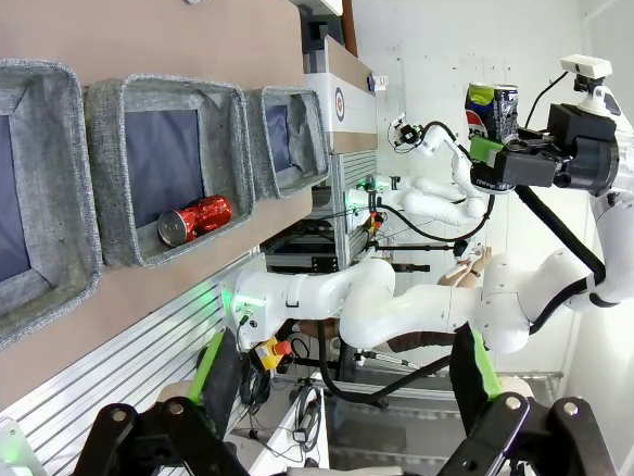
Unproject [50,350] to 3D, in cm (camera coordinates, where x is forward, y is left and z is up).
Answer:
(35.7, 29.9, -12.6)

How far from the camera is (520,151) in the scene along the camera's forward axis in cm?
32.9

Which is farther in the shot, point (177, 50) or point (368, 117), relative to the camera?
point (368, 117)

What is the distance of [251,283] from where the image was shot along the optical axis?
3.272 ft

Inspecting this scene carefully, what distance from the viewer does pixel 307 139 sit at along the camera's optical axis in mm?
942

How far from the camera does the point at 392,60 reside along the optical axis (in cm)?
316.8

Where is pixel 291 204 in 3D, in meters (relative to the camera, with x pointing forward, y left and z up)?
(0.992, 0.064, 0.084)

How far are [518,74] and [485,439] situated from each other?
3528 mm

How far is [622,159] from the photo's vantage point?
0.317 m

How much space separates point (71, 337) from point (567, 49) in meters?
3.702

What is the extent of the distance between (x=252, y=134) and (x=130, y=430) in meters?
0.667

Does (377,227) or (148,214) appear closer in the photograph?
(148,214)

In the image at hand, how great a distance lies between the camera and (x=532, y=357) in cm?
336.0

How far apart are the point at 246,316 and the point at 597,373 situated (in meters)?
3.122

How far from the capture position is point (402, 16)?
301.7 centimetres

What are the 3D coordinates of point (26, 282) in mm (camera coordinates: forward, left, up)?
(324, 297, -45)

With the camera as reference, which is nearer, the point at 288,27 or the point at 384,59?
the point at 288,27

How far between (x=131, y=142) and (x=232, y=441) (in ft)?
2.775

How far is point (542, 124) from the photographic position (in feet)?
9.486

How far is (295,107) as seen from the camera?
0.926 metres

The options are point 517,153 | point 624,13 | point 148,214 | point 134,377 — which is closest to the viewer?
point 517,153

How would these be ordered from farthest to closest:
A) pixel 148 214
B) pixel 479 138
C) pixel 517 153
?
1. pixel 148 214
2. pixel 479 138
3. pixel 517 153

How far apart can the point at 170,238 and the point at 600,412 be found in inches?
136.10
